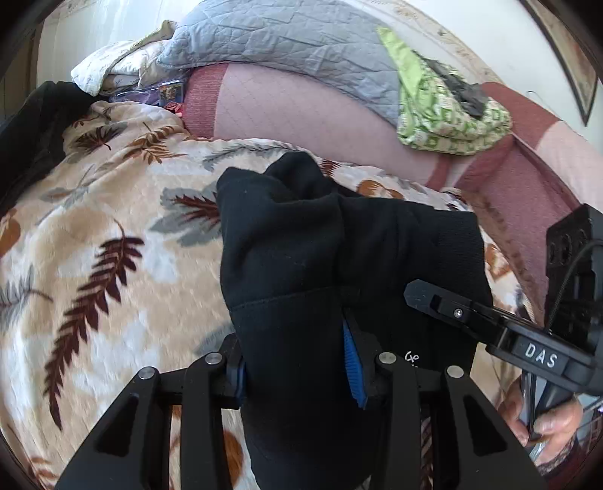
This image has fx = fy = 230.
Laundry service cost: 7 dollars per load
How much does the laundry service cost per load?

The laundry service costs 7 dollars per load.

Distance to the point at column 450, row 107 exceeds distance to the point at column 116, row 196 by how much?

Around 13.4cm deeper.

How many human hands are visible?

One hand

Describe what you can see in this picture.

A gripper's jaws are at a folded black garment lying on a cream blanket with a leaf pattern, with more folded fabrics along the pink and red striped furniture behind it and a hand holding another device at the right.

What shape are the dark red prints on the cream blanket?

They are shaped like leaves, with narrow leaflets along a central stem.

